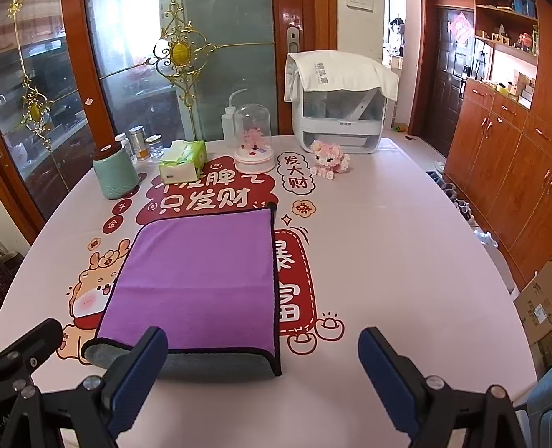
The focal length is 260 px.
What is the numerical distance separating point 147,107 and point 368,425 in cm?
101.1

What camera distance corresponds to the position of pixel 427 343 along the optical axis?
301 mm

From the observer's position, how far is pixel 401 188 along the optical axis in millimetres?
599

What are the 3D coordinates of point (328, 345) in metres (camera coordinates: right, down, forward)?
(0.072, 0.161, 0.311)

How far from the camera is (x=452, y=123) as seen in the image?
229.2cm

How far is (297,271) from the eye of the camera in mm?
408

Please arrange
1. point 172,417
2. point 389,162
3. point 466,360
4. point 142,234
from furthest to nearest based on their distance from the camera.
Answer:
point 389,162 > point 142,234 > point 466,360 > point 172,417

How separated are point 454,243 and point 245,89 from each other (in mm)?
716

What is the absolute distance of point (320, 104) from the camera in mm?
641

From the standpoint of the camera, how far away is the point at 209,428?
0.735ft

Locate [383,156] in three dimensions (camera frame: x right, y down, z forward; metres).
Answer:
(0.337, -0.220, 0.735)

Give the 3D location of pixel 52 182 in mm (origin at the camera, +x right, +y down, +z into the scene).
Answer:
(-1128, -262, 924)

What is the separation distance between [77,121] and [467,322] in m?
2.543

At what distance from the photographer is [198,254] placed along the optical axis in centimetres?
43.3

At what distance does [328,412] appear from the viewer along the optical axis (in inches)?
9.49

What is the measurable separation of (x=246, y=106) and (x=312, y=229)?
1.121 ft

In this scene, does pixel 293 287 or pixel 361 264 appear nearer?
pixel 293 287

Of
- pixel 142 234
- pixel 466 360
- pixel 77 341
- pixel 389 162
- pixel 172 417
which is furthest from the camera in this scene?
pixel 389 162

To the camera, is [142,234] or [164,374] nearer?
[164,374]

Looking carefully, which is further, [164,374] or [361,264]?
[361,264]

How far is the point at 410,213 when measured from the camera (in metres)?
0.522

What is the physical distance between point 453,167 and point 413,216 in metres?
1.965

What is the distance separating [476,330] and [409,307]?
0.472ft
